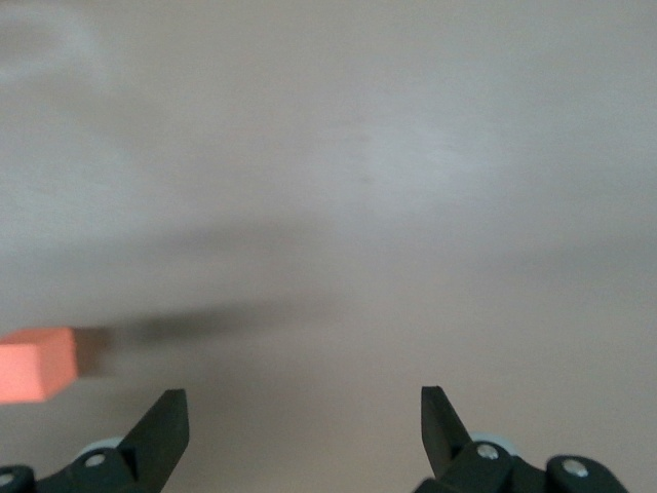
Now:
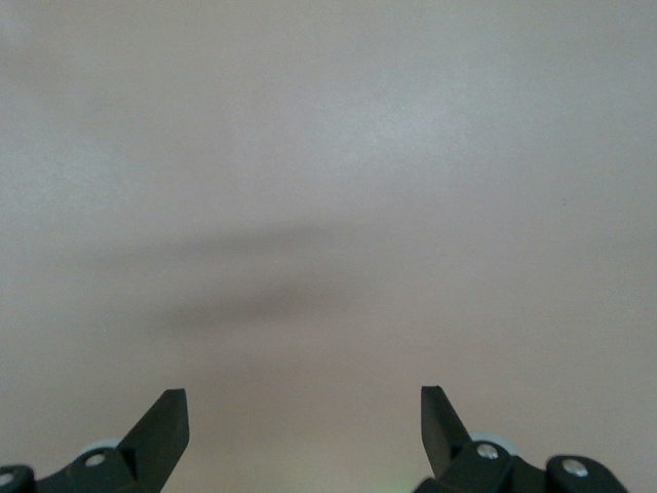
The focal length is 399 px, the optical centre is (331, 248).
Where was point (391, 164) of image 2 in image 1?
[563, 244]
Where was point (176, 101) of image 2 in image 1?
[311, 168]
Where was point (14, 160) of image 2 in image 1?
[101, 239]
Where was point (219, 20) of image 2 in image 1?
[370, 73]
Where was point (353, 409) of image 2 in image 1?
out of view
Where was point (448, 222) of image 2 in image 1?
[624, 310]
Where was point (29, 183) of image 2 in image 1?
[117, 267]
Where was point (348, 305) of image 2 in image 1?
[505, 409]
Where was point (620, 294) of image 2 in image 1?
out of view
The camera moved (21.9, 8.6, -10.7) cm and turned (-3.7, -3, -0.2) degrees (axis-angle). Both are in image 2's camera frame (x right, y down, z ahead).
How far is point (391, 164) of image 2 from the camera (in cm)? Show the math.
Same point in image 1: (563, 244)
Lens distortion: small
Corrected for the turn = (563, 244) rotated by (3.7, 3, 0.2) degrees = (593, 218)
Parallax in x = 593 - 391 = 202 px
Pixels from centre = 593 - 331 = 262 px
Depth = (focal length · move right - pixels from centre · move ahead) / parallax = (399 · 21.9 - 262 · (-10.7)) / 202 = (8738.1 - (-2803.4)) / 202 = 11541.5 / 202 = 57.1 cm
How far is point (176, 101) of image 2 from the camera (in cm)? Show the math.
Same point in image 1: (311, 168)
Lens distortion: small
Corrected for the turn = (311, 168) rotated by (3.7, 3, 0.2) degrees = (332, 141)
Parallax in x = 332 - 176 = 156 px
Pixels from centre = 332 - 331 = 1 px
Depth = (focal length · move right - pixels from centre · move ahead) / parallax = (399 · 21.9 - 1 · (-10.7)) / 156 = (8738.1 - (-10.7)) / 156 = 8748.8 / 156 = 56.1 cm
